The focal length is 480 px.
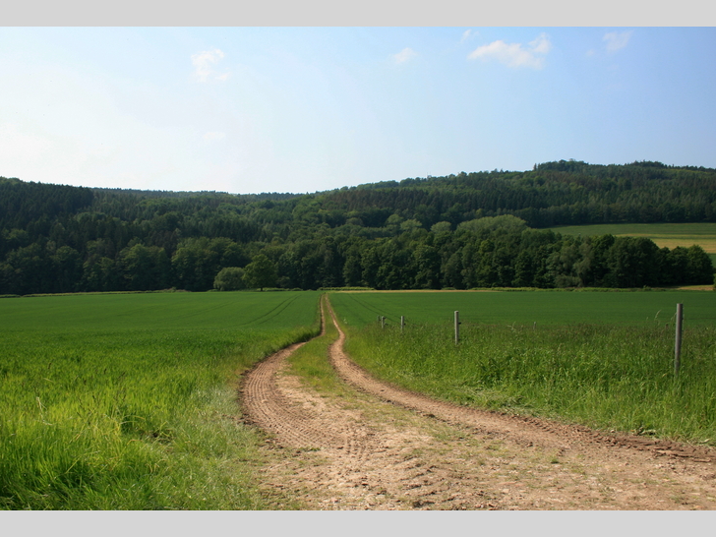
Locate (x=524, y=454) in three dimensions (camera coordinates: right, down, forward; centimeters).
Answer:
(208, 234, 612)

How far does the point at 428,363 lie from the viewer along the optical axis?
12.5 m

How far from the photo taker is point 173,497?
14.8ft

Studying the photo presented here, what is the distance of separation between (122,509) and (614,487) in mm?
4828

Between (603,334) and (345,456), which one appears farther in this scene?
(603,334)

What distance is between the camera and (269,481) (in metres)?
5.25

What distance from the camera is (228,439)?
22.1 feet

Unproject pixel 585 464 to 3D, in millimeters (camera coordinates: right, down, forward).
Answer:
(2645, 2289, 5720)

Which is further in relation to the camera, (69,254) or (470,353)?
(69,254)

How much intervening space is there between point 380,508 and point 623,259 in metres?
83.1

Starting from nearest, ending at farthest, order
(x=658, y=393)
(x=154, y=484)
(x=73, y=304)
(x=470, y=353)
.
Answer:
1. (x=154, y=484)
2. (x=658, y=393)
3. (x=470, y=353)
4. (x=73, y=304)

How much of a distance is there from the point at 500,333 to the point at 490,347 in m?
2.44

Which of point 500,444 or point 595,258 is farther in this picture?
point 595,258

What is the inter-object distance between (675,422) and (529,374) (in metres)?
2.96

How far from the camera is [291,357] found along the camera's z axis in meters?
17.9

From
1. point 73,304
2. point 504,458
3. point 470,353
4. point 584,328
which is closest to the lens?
point 504,458

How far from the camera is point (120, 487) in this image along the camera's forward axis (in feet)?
14.9

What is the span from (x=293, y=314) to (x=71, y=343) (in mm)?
27312

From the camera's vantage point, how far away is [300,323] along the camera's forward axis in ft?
123

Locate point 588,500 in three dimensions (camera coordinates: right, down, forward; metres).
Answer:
(2.20, 2.22, 4.71)

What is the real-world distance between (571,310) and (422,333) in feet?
120

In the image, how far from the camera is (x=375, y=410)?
8.93 metres

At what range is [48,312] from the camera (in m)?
51.2
